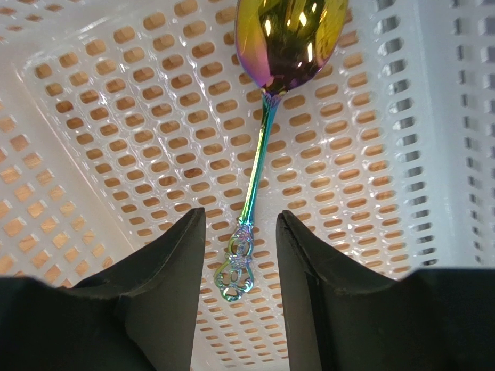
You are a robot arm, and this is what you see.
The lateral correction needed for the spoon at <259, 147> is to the right.
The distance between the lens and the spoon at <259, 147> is 17.5 centimeters.
